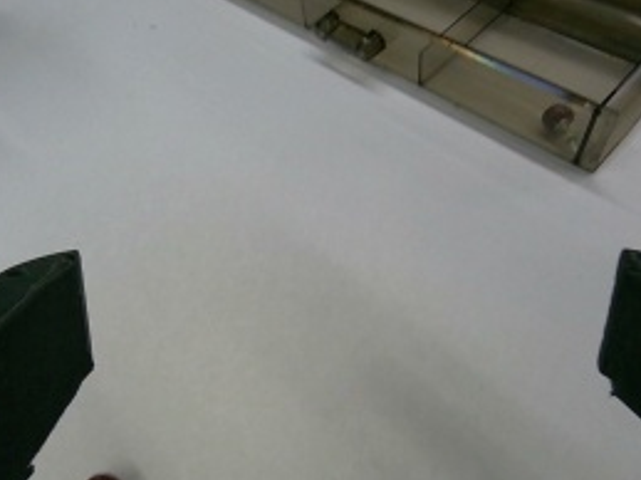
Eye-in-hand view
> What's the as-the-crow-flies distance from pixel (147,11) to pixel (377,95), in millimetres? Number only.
154
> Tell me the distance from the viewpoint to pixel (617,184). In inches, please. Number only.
7.8
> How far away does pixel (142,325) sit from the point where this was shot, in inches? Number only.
7.3
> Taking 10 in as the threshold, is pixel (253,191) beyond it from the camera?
no
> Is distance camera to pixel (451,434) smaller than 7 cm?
no
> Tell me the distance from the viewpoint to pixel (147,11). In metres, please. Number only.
0.300
